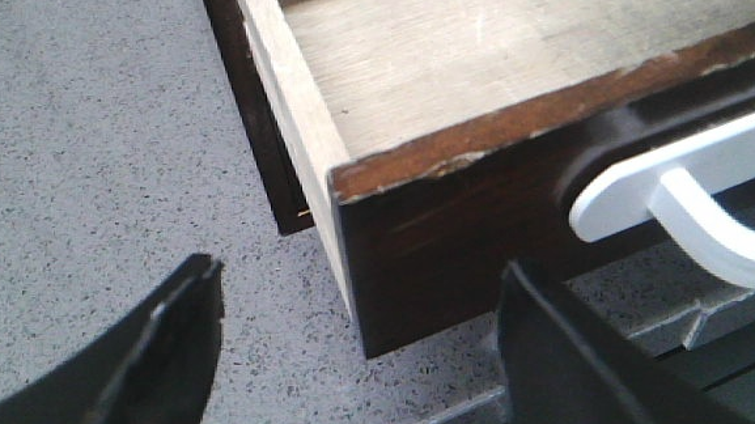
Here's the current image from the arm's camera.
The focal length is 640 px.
fingertips to the drawer seen at (466, 18) under 32 centimeters? yes
